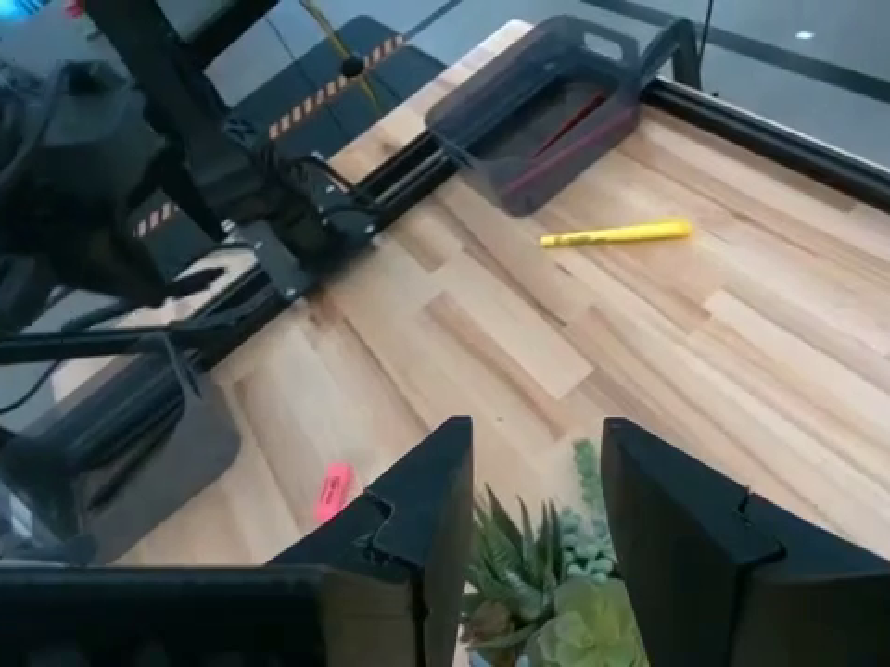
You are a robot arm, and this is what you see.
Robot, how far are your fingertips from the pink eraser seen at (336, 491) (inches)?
17.2 inches in a straight line.
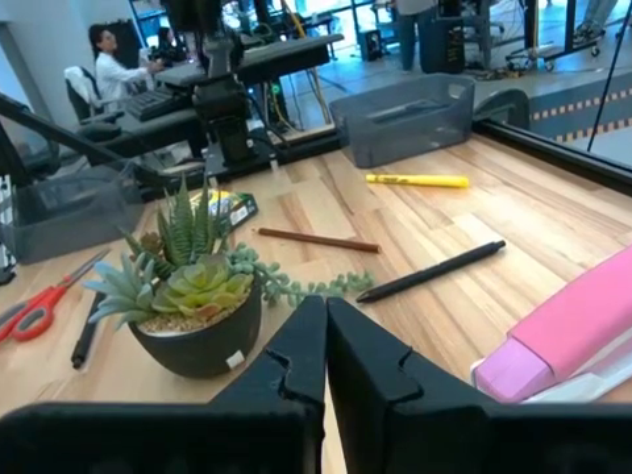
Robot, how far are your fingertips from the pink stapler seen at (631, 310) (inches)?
7.6 inches in a straight line.
